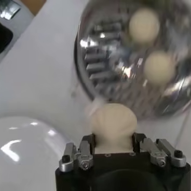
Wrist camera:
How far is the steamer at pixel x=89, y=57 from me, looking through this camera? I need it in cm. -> 38.9 cm
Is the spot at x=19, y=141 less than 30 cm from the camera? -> No
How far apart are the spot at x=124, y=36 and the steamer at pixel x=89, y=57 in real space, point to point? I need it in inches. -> 4.2 in
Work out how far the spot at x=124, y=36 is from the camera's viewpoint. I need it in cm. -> 41.6 cm
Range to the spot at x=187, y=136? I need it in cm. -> 59.7 cm
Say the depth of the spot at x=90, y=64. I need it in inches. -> 15.2 in
